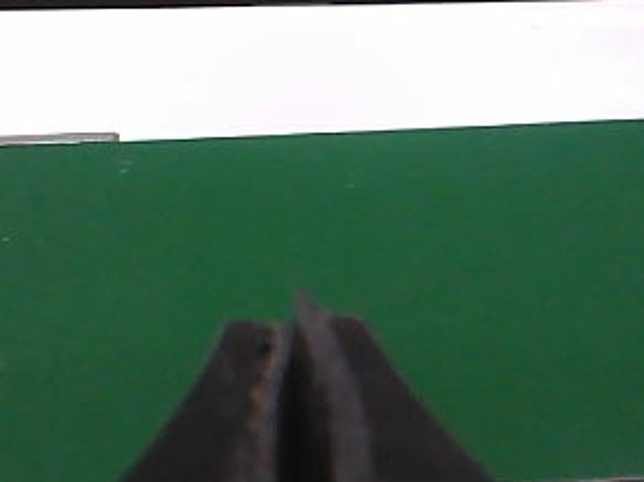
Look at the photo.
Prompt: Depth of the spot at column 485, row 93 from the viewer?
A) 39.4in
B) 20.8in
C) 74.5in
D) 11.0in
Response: B

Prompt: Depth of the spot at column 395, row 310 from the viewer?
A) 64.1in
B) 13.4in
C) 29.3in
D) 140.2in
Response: B

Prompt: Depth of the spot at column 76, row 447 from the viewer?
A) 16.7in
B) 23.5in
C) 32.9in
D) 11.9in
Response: D

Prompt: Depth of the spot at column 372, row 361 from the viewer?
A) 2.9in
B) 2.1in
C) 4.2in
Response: C

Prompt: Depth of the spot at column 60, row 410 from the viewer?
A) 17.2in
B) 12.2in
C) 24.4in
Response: B

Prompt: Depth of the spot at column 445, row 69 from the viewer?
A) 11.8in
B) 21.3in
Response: B

